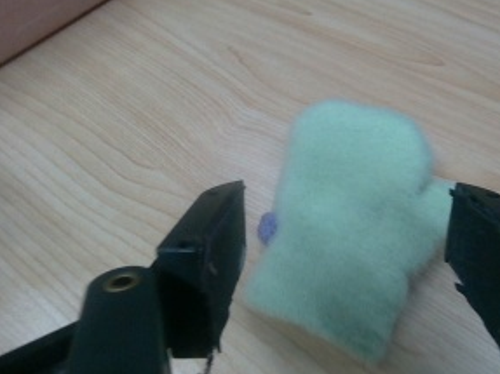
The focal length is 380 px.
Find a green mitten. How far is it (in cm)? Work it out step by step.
Location: (363, 206)
Edge pixels: (276, 205), (435, 251)
Span in the image = √((435 − 276)² + (251 − 205)²) = 166 px
Real span ≈ 7.0 cm
Distance = focal length × real span ÷ span in the image = 380 × 7.0 ÷ 166 = 16.0 cm
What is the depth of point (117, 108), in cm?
22.5
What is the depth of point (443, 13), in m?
0.26
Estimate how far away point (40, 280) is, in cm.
17.1
